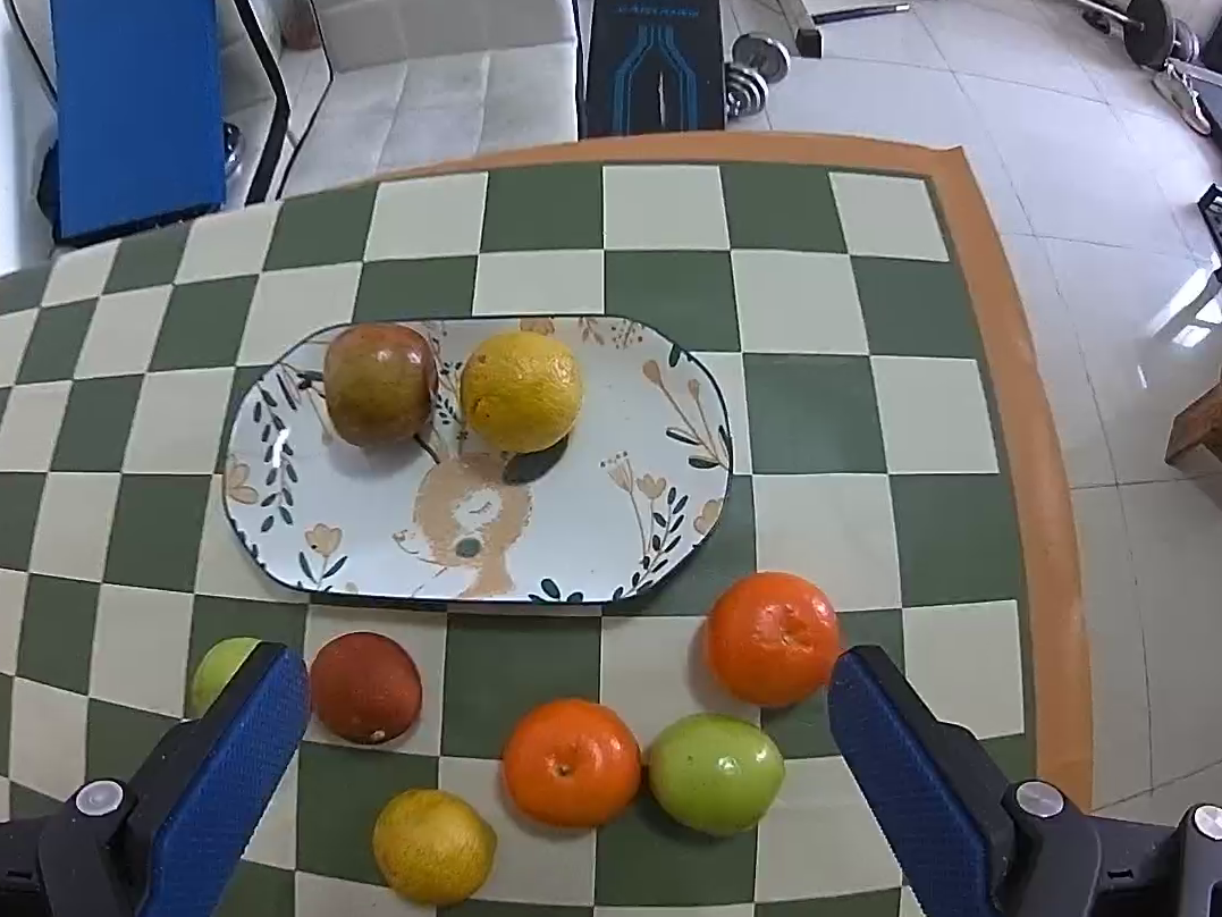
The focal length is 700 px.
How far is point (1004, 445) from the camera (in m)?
0.361
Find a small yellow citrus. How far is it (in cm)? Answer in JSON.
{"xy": [435, 846], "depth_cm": 27.2}
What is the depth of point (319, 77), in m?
1.076
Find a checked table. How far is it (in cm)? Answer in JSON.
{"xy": [798, 392], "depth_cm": 38.5}
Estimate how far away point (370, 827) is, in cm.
31.7
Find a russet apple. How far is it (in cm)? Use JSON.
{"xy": [380, 383], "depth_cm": 33.7}
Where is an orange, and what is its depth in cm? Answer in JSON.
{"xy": [773, 638], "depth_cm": 29.4}
